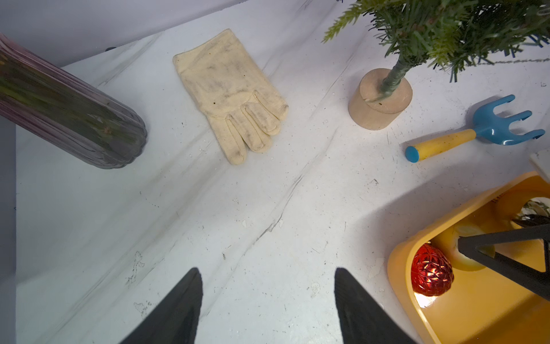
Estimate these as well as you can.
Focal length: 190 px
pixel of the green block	not in frame
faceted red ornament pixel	(431, 271)
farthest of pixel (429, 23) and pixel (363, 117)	pixel (363, 117)
